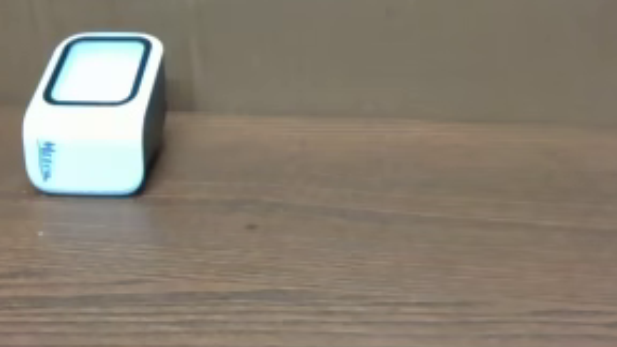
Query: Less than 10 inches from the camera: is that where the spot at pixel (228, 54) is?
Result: No.
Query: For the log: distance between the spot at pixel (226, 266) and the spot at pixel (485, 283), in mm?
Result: It comes to 157 millimeters.
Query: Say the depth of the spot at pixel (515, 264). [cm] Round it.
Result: Approximately 44 centimeters.
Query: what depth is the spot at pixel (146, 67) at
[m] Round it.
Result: It's about 0.53 meters away.
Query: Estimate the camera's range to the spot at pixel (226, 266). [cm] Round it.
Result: It's about 43 centimeters away.
